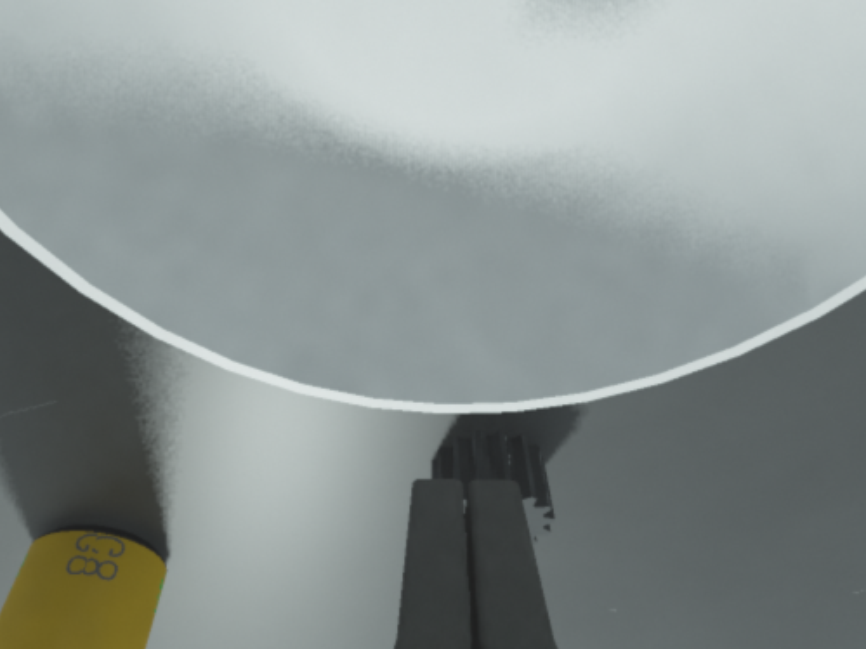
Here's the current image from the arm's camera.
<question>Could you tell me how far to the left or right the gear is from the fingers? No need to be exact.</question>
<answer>2cm to the right</answer>
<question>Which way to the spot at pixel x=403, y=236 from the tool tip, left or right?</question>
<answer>left</answer>
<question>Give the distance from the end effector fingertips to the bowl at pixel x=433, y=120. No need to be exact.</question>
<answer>around 8cm</answer>
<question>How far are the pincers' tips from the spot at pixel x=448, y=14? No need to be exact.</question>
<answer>around 9cm</answer>
